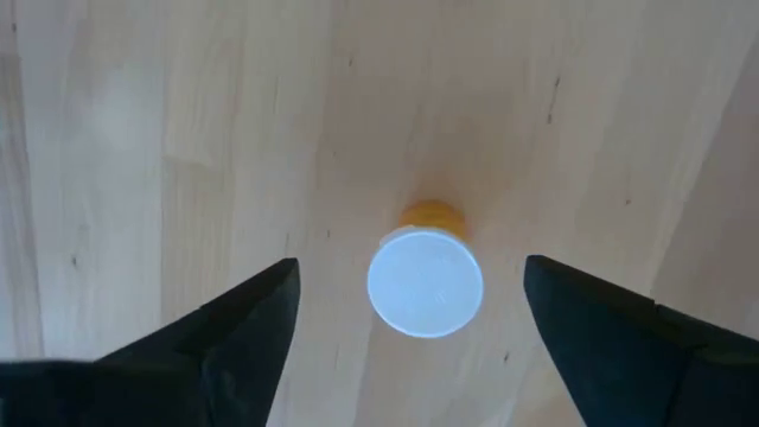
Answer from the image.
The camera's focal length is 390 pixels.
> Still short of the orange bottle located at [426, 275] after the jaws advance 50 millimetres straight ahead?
no
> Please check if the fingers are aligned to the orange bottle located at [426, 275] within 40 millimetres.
yes
